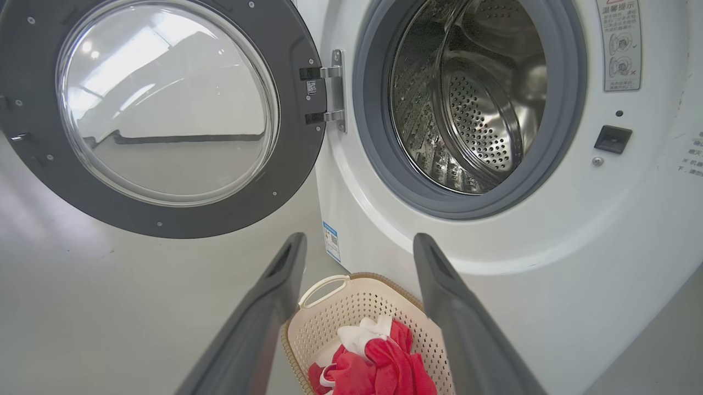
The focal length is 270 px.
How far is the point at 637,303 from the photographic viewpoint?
25.3 cm

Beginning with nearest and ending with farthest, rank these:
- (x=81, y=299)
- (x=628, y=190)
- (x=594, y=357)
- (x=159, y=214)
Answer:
1. (x=628, y=190)
2. (x=594, y=357)
3. (x=159, y=214)
4. (x=81, y=299)

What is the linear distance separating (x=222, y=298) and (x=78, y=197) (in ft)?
1.397

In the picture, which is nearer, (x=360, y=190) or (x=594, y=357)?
(x=594, y=357)

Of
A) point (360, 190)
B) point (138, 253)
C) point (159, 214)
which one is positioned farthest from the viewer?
point (138, 253)

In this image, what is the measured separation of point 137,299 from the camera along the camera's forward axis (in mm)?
734

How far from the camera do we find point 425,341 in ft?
1.709

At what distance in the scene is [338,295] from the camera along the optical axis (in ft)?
1.901

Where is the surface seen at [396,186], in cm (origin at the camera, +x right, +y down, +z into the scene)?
(8.5, -6.3, 49.8)

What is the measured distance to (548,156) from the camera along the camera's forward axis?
28.5cm

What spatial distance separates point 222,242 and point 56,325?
46.8cm

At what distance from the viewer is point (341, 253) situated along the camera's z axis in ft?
2.452

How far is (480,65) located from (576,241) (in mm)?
589

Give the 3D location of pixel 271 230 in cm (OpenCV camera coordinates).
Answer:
(-29.8, 3.7, 101.0)

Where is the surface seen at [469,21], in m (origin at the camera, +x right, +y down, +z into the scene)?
(0.291, -0.490, 0.642)

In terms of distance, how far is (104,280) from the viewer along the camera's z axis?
80.6 centimetres

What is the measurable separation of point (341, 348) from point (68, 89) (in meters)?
0.599

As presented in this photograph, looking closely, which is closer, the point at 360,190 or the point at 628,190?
the point at 628,190

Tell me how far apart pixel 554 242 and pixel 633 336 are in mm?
121

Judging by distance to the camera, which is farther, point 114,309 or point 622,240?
point 114,309

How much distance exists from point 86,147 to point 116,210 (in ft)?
0.377

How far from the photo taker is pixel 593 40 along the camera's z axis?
0.224 metres

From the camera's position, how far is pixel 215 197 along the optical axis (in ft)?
1.658
